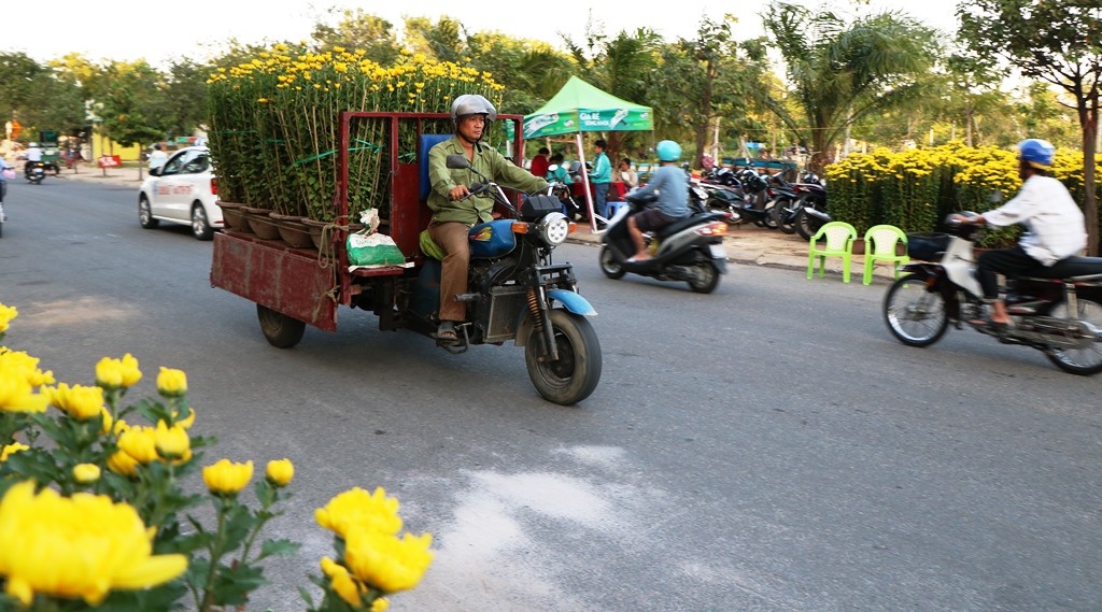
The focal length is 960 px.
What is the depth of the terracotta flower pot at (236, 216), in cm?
760.0
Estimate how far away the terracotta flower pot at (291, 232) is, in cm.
680.5
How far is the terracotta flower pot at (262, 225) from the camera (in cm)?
719.5
